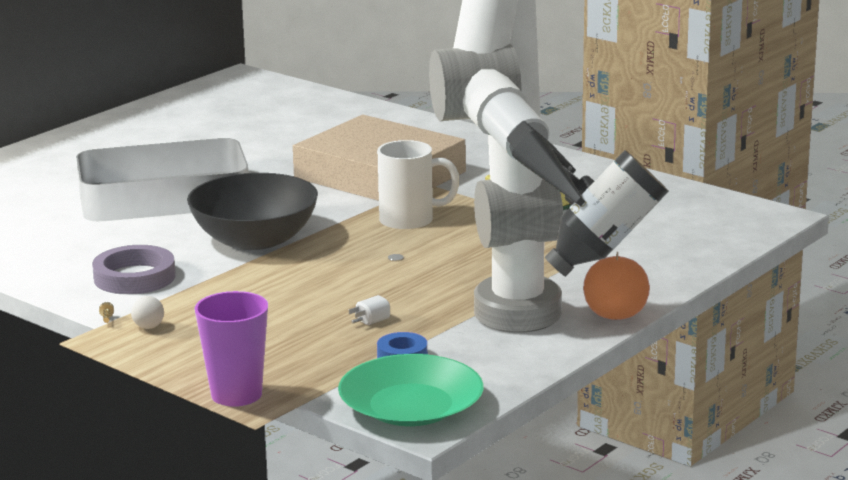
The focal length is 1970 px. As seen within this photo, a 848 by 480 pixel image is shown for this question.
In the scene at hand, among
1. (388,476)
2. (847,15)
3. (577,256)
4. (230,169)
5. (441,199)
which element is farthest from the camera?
(847,15)

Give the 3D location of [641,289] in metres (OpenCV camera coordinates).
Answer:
(0.260, 0.059, 2.348)

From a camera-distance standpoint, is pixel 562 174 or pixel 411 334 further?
pixel 411 334

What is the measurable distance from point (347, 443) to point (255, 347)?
0.480 ft

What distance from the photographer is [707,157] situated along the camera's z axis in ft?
12.091

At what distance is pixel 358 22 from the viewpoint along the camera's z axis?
6040 mm

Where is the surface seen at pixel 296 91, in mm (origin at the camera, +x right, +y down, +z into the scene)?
(-207, -241, 3191)

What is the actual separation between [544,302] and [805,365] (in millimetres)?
2129

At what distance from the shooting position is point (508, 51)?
7.259 ft

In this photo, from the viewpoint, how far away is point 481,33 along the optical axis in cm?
221.0

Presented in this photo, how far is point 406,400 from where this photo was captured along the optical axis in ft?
7.176

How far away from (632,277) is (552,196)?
5.52 inches

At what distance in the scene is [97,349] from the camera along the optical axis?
2.326 meters

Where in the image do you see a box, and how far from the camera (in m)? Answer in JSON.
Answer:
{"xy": [357, 154], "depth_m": 2.772}

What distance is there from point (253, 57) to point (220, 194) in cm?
348.4

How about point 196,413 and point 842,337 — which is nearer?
point 196,413

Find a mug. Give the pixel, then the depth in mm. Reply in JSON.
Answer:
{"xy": [409, 184], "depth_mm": 2626}

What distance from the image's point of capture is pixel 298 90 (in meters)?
3.196

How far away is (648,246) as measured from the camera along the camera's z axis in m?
2.585
